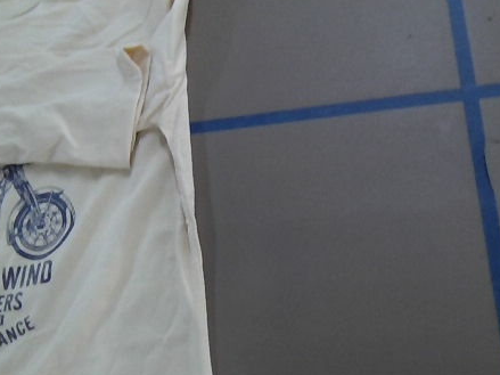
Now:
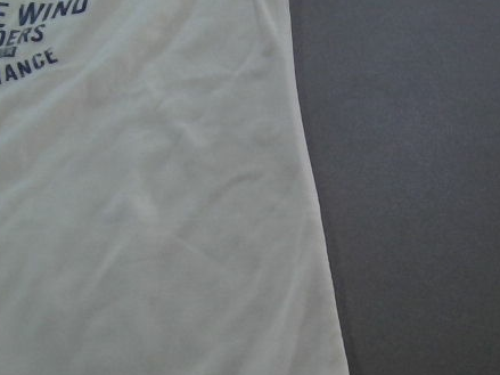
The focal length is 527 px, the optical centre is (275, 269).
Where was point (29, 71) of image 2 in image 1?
[15, 337]
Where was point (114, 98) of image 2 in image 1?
[78, 364]
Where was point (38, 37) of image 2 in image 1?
[18, 305]
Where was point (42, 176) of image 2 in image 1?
out of view
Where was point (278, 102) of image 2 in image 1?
[195, 366]
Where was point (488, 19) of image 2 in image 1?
[356, 280]
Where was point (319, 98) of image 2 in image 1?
[225, 361]
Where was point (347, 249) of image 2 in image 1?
out of view
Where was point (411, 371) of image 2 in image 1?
out of view
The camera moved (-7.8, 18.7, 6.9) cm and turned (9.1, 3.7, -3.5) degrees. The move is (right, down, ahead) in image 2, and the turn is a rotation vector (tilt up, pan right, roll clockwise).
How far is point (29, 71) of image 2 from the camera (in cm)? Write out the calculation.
Same point in image 1: (15, 337)
Lens distortion: small
Corrected for the turn = (15, 337) rotated by (-9.1, -3.7, 3.5) degrees = (-45, 410)
Parallax in y = 410 - 71 = 339 px
Pixels from centre = 410 - 269 = 141 px
Depth = (focal length * move down - pixels from centre * move ahead) / parallax = (527 * 18.7 - 141 * 6.9) / 339 = (9854.9 - 972.9) / 339 = 8882 / 339 = 26.2 cm
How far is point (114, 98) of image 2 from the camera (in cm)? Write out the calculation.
Same point in image 1: (78, 364)
Lens distortion: small
Corrected for the turn = (78, 364) rotated by (-9.1, -3.7, 3.5) degrees = (20, 443)
Parallax in y = 443 - 98 = 345 px
Pixels from centre = 443 - 269 = 174 px
Depth = (focal length * move down - pixels from centre * move ahead) / parallax = (527 * 18.7 - 174 * 6.9) / 345 = (9854.9 - 1200.6) / 345 = 8654.3 / 345 = 25.1 cm
